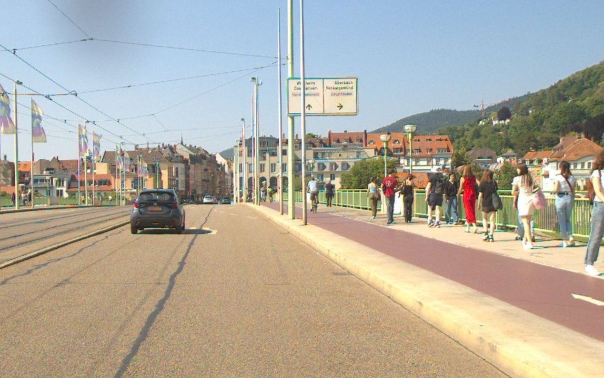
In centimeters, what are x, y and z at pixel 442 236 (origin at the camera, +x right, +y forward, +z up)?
(331, 2043, -107)

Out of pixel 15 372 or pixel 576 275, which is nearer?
pixel 15 372

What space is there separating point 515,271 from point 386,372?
235 inches

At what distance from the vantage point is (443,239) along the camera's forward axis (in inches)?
766

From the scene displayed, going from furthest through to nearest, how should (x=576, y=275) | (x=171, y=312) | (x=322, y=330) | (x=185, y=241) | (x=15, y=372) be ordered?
(x=185, y=241)
(x=576, y=275)
(x=171, y=312)
(x=322, y=330)
(x=15, y=372)

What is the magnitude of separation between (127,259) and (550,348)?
11.6 m

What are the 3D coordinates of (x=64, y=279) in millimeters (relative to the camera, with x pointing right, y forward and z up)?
(-3808, 13445, -1384)

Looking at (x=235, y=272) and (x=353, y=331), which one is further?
(x=235, y=272)

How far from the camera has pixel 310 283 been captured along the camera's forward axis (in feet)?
43.1

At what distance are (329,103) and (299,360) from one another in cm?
2951

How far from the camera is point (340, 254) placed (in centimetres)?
1717

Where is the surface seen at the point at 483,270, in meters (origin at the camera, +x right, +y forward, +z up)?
(2.68, 12.75, -1.14)

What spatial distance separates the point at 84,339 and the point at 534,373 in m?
4.22

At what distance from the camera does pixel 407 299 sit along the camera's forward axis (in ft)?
36.9

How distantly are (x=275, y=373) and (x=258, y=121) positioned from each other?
205ft

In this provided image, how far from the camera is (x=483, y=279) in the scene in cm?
1168

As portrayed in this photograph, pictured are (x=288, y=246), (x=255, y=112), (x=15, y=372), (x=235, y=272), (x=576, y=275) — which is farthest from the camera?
(x=255, y=112)

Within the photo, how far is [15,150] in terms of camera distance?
72.8 m

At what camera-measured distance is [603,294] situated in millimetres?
10002

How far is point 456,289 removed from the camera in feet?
35.7

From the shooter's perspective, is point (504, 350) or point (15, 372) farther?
point (504, 350)

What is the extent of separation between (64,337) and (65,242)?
45.6 feet

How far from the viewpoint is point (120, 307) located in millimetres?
10381
